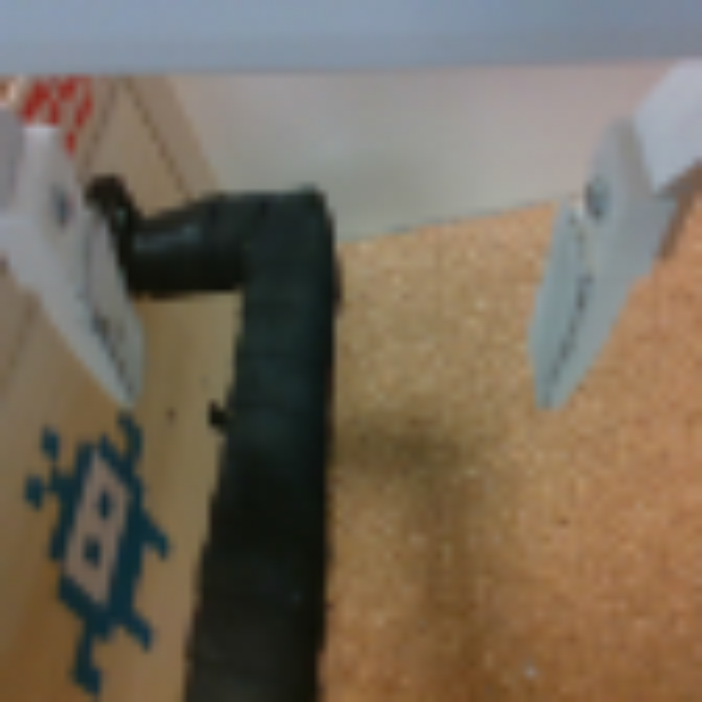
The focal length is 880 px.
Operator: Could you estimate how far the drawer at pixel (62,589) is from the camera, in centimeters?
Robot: ~24.9 cm
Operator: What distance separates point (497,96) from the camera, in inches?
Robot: ~18.1 in
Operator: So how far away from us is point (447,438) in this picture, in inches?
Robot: ~16.1 in
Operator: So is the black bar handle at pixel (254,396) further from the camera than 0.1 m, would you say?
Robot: yes
